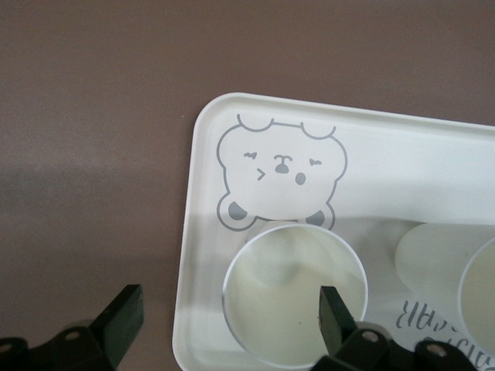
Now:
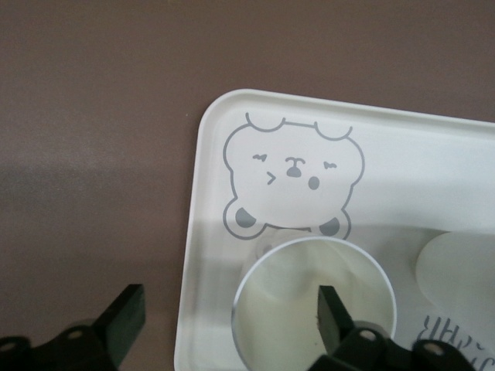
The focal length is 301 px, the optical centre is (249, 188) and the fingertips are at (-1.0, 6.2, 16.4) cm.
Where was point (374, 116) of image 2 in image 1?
[356, 117]
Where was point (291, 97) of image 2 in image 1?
[279, 99]
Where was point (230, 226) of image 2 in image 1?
[223, 218]
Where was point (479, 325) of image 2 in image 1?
[453, 310]
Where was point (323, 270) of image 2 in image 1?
[309, 259]
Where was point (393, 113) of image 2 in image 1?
[374, 114]
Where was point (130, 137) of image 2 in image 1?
[130, 137]
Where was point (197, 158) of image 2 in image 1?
[192, 156]
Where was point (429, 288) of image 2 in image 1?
[408, 276]
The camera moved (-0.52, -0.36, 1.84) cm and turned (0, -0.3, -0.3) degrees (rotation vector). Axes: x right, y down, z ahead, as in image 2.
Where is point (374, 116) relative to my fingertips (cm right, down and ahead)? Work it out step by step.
Same point in image 1: (356, 117)
Lens distortion: small
With the camera's turn undone = (356, 117) rotated by (0, 0.3, 0.3) degrees = (358, 117)
Parallax in x = 358 - 374 = -16 px
Pixels from centre = 358 - 249 = 109 px
Depth = (focal length * move right - pixels from centre * move ahead) / parallax = (301 * (-0.52) - 109 * 1.84) / (-16) = (-156.52 - 200.56) / (-16) = -357.08 / (-16) = 22.3 cm
Right of the camera = (x - centre x) * depth / focal length = (374 - 249) * 22.3 / 301 = 9.3 cm
Down from the camera = (y - centre y) * depth / focal length = (116 - 188) * 22.3 / 301 = -5.3 cm
Offset = (right, down, depth) - fingertips = (9.3, -5.3, 22.3) - (-1.0, 6.2, 16.4) = (10.3, -11.5, 5.9) cm
Between the fingers? no
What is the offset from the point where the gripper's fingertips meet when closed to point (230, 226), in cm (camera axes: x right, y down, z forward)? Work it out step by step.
Same point in image 1: (223, 218)
Lens distortion: small
With the camera's turn undone = (223, 218) rotated by (0, 0.3, 0.3) degrees = (224, 218)
Parallax in y = 218 - 226 = -8 px, too small to triangulate
Depth by eye ≈ 21.5 cm
Right of the camera = (x - centre x) * depth / focal length = (230 - 249) * 21.5 / 301 = -1.4 cm
Down from the camera = (y - centre y) * depth / focal length = (226 - 188) * 21.5 / 301 = 2.7 cm
Offset = (right, down, depth) - fingertips = (-1.4, 2.7, 21.5) - (-1.0, 6.2, 16.4) = (-0.4, -3.5, 5.1) cm
Between the fingers? no
